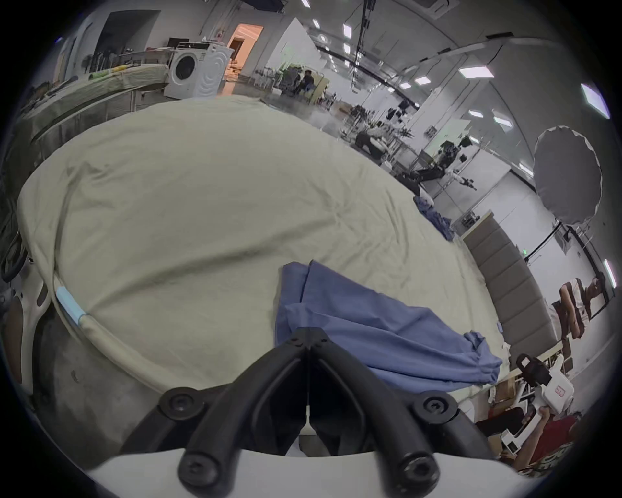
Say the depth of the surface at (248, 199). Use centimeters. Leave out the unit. 26.4
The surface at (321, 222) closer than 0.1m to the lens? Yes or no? No.
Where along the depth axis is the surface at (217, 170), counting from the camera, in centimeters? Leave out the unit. 27.2
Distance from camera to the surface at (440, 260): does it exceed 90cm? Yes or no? No.
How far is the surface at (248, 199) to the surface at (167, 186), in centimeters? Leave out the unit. 12.9
